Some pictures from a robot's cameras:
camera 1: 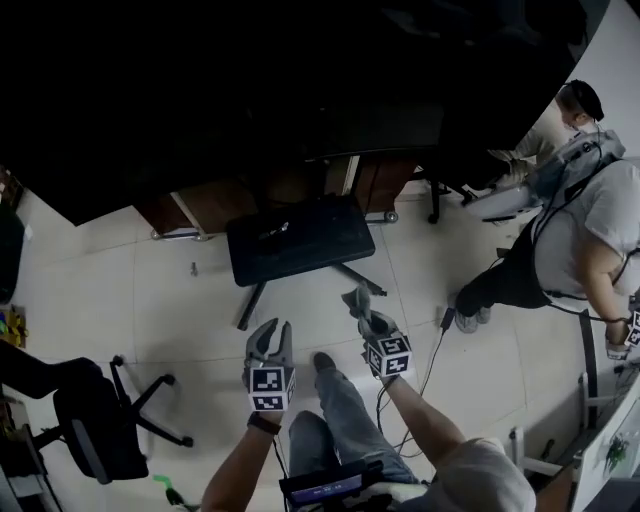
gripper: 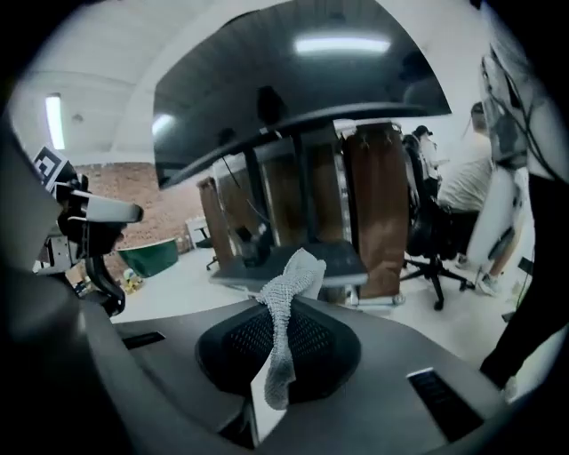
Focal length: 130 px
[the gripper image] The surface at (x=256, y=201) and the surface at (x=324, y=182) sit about 0.305 m from each other.
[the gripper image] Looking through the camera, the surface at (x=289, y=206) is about 0.661 m away.
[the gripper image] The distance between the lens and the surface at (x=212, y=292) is 1.484 m.
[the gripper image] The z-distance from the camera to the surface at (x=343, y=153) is 0.496 m.
